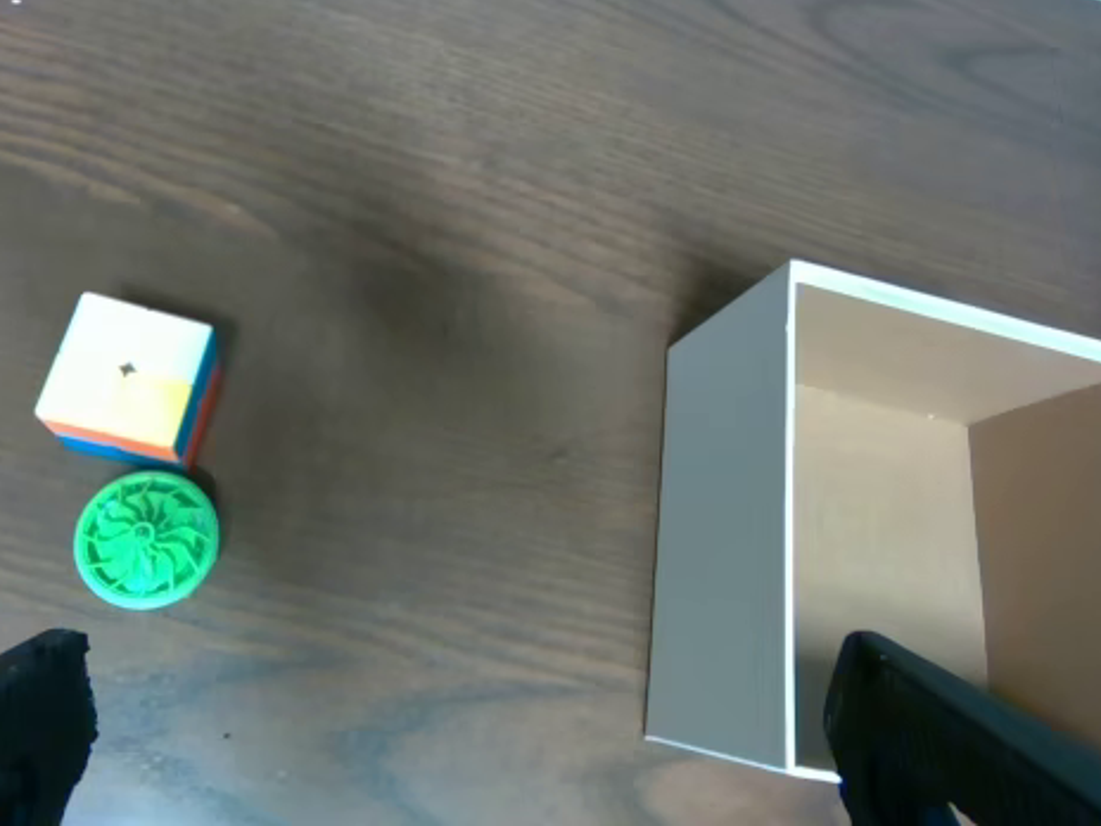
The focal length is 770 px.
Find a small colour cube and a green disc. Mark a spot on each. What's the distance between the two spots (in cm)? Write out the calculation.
Small colour cube: at (124, 402), depth ≈ 27.6 cm
Green disc: at (145, 530), depth ≈ 28.9 cm
Difference in the image plane ≈ 4.8 cm
Depth difference = 28.9 − 27.6 = 1.3 cm
Straight-line distance = √(difference in the image plane² + depth difference²) = √(4.8² + 1.3²) = 5.0 cm
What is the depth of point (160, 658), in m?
0.300
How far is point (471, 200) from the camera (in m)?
0.394
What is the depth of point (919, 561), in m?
0.389
